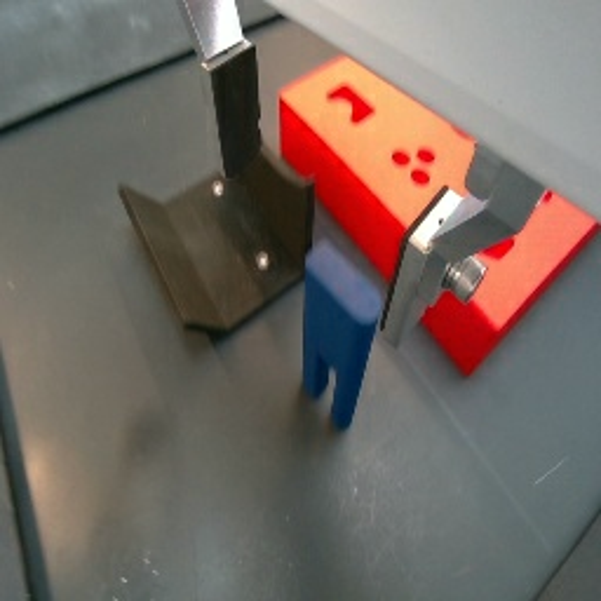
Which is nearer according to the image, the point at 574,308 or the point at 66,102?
the point at 574,308

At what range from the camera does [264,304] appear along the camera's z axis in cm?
27.9

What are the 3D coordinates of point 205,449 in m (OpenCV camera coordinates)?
(-0.057, 0.072, 0.236)

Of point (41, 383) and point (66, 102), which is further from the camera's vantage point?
point (66, 102)

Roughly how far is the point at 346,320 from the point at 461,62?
11.2 centimetres

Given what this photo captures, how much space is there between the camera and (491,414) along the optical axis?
0.25 m

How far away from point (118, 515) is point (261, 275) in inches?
6.06

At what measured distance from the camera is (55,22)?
0.38m

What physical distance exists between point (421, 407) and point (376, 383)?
0.104 ft

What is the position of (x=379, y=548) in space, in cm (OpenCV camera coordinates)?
(5.0, 10.8, 21.1)

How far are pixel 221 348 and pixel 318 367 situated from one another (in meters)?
0.08

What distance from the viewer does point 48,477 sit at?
22.8cm

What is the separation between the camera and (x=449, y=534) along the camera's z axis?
21.4cm

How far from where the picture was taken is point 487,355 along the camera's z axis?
0.26 meters

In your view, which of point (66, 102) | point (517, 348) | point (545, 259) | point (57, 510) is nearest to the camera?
point (57, 510)

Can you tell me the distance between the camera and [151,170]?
13.85 inches

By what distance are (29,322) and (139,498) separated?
143 millimetres

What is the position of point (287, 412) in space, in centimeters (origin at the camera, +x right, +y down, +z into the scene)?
(-0.4, 5.6, 24.7)

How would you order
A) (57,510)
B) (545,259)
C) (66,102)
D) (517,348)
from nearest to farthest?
(57,510), (545,259), (517,348), (66,102)

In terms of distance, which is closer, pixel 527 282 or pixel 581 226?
pixel 527 282

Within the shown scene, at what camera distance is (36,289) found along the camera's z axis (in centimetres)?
29.0

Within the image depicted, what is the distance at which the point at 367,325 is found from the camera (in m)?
0.16

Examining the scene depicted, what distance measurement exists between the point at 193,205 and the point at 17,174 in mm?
183
